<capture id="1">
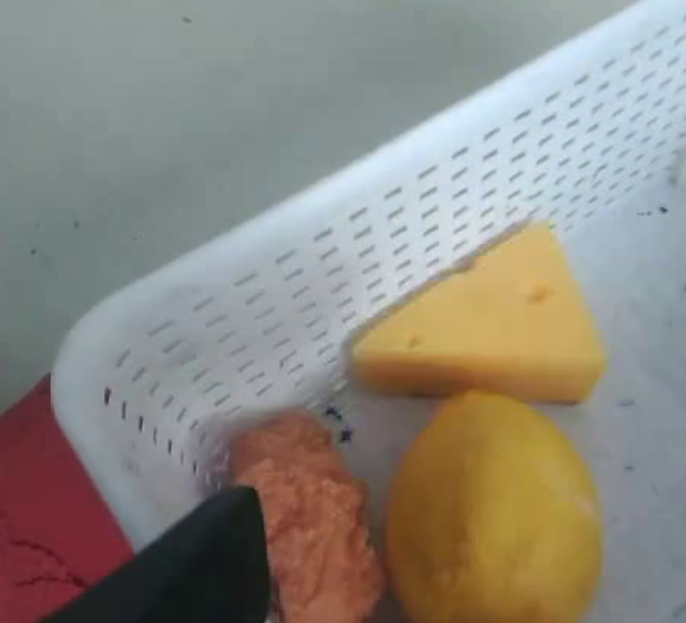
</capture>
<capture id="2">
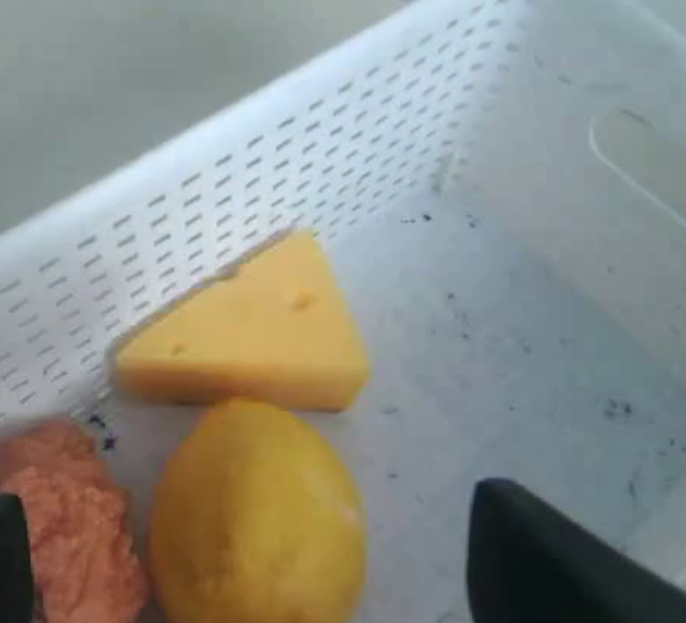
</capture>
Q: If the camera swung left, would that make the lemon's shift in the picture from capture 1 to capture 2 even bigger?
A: No.
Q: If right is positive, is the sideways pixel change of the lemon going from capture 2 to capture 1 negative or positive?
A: Positive.
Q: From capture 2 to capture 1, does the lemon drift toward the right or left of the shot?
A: Right.
